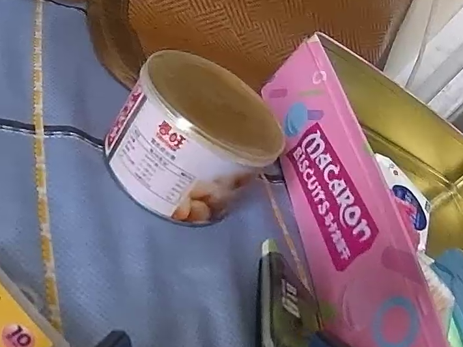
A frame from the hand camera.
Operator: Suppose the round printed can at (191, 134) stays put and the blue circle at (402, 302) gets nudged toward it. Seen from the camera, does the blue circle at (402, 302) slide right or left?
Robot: Left
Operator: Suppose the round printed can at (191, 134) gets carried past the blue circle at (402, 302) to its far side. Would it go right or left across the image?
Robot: Right
